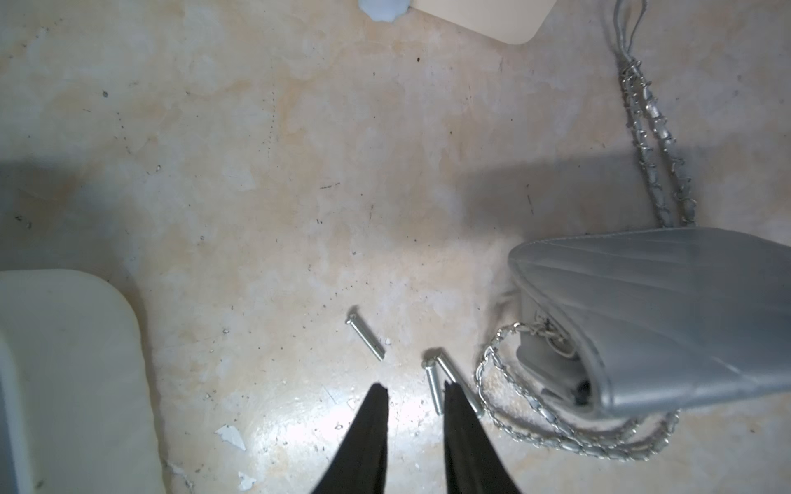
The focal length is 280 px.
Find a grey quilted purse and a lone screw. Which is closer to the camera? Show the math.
Grey quilted purse: at (664, 316), depth ≈ 9.3 cm
Lone screw: at (366, 337), depth ≈ 17.1 cm
Comparison: 9.3 < 17.1
Closer to the camera: grey quilted purse
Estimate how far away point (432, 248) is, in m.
0.172
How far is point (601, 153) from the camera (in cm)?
17.2
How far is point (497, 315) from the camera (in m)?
0.174
